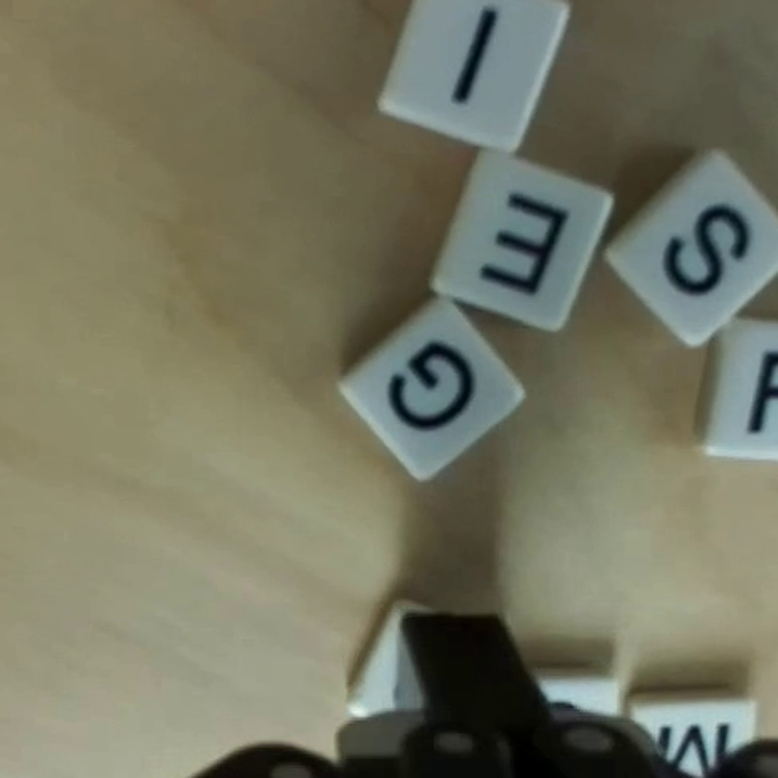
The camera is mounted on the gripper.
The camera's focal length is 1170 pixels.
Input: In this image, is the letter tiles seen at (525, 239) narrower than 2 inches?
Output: Yes.
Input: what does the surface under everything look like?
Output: it's a light tan surface with a faint wood-like grain.
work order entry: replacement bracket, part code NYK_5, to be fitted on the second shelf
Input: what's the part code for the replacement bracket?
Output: NYK_5
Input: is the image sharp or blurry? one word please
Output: blurry
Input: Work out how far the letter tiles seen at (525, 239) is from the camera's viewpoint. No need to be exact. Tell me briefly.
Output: I'd say 6 inches.
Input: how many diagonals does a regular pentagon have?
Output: a regular pentagon has five diagonals.
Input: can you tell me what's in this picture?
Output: several white tiles with black letters are scattered on a light wood-look surface, with dark gripper parts at the bottom edge.
